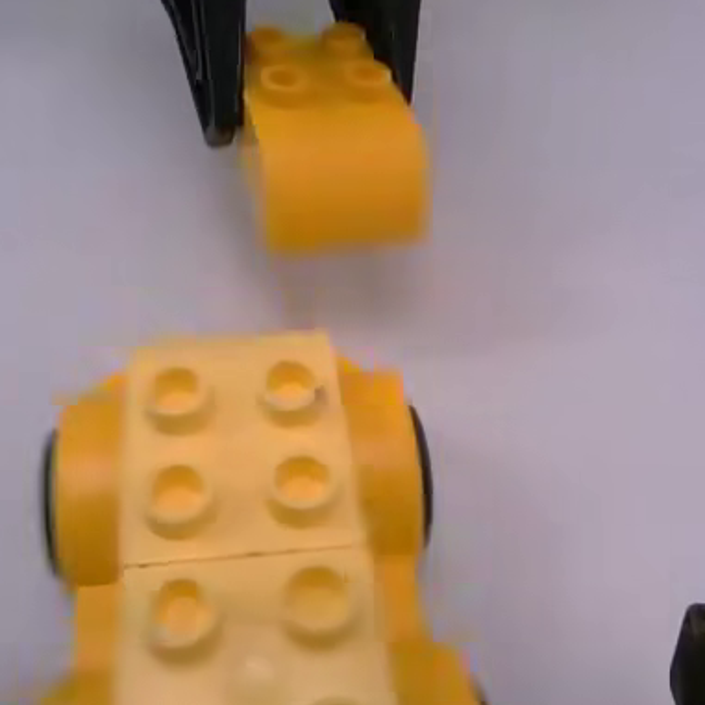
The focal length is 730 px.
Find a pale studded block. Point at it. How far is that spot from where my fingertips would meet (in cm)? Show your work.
Where the fingertips would meet: at (322, 650), depth ≈ 9.5 cm
Pale studded block: at (254, 689), depth ≈ 8.2 cm
Ahead = object depth - fingertip depth = 8.2 - 9.5 = -1.3 cm
Right of the fingertips ≈ -0.8 cm
Down from the fingertips ≈ 0.0 cm
Total distance = √(ahead² + right² + down²) = √((-1.3)² + (-0.8)² + 0.0²) = 1.5 cm
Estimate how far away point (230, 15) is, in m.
0.136
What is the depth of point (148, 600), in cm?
8.6
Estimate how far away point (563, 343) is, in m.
0.169
